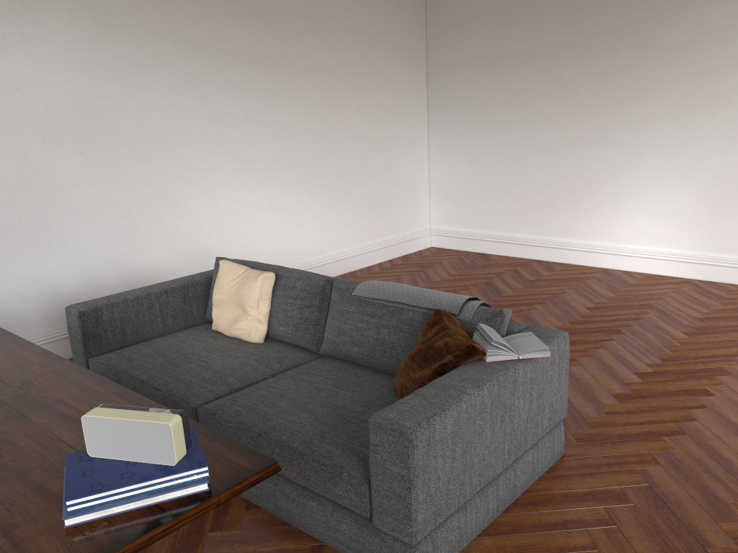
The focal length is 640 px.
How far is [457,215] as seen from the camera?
775 cm

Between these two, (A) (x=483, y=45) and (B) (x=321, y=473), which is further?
(A) (x=483, y=45)

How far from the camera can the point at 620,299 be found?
18.3 feet

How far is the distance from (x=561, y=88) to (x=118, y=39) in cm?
423

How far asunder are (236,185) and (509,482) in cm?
392

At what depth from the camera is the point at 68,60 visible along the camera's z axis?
4515 mm

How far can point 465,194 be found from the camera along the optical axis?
25.0ft

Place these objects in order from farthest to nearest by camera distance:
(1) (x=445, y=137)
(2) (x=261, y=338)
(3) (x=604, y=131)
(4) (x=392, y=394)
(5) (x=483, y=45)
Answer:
(1) (x=445, y=137) → (5) (x=483, y=45) → (3) (x=604, y=131) → (2) (x=261, y=338) → (4) (x=392, y=394)

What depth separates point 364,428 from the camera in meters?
2.70

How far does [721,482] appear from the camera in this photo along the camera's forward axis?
9.46ft

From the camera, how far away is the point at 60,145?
14.9ft

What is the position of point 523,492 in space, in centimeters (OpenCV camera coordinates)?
(69, 91, 287)

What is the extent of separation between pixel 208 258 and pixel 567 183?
377cm

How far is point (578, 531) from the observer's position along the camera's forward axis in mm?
2594

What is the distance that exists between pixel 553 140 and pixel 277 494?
523cm

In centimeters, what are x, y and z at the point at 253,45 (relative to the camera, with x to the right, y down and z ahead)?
(-103, -217, 566)

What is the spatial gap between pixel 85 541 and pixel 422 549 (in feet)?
4.03

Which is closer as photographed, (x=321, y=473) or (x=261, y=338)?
(x=321, y=473)

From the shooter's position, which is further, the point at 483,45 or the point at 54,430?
the point at 483,45

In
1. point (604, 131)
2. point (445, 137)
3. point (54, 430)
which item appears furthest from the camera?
point (445, 137)

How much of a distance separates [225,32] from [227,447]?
14.8 ft

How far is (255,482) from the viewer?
174cm

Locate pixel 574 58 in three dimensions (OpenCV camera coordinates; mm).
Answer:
(2056, -2318, 6386)
